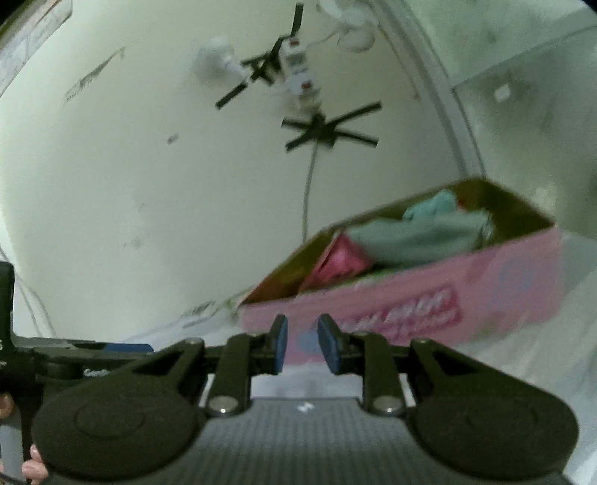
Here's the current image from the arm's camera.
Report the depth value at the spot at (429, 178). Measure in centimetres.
56.3 cm.
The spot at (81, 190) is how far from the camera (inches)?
21.3 in.
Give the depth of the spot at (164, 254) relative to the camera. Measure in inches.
23.1 in.
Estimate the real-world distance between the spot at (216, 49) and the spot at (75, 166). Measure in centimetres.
47.6 cm.
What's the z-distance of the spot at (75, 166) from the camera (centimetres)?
52.5 cm.
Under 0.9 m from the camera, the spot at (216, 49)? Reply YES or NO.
YES.
